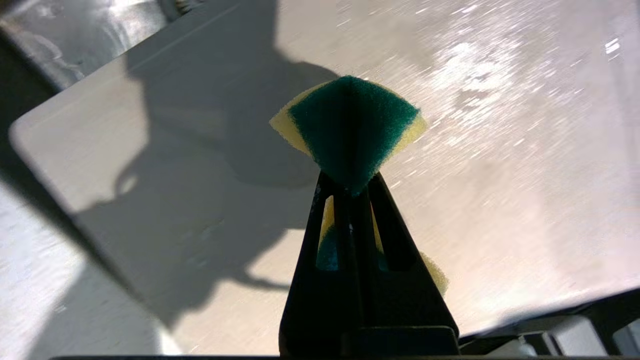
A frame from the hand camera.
[INFO] the point at [58, 272] depth value: 294 mm.
[INFO] the point at [55, 214] depth value: 293 mm.
[INFO] dist the point at [10, 209] to the point at [55, 214]: 32 mm.
